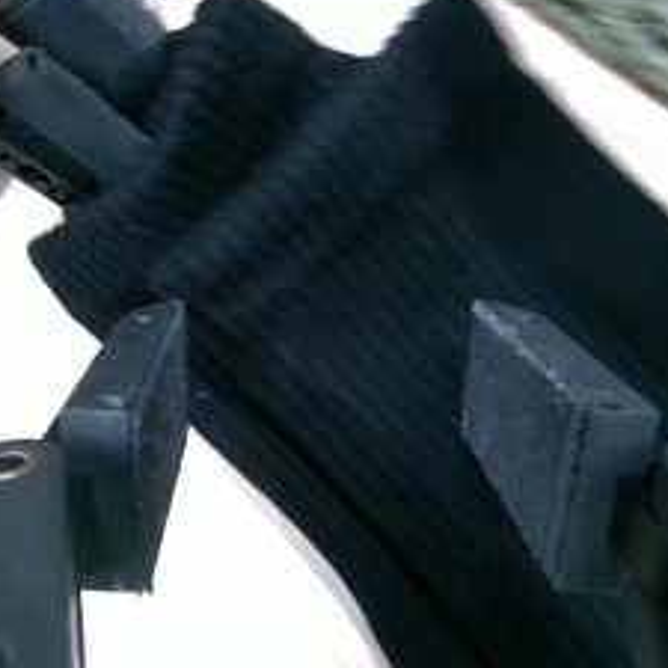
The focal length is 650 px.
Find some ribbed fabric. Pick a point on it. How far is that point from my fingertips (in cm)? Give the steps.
Where the fingertips would meet: pixel (322, 360), depth ≈ 11.2 cm
Ribbed fabric: pixel (363, 194), depth ≈ 12.3 cm
Forward = object depth - fingertip depth = 12.3 - 11.2 = 1.1 cm
Right of the fingertips ≈ 0.9 cm
Down from the fingertips ≈ -3.1 cm
Total distance = √(forward² + right² + down²) = √(1.1² + 0.9² + (-3.1)²) = 3.4 cm
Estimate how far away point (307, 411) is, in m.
0.12
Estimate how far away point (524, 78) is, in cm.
13.4
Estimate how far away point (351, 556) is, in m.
0.12
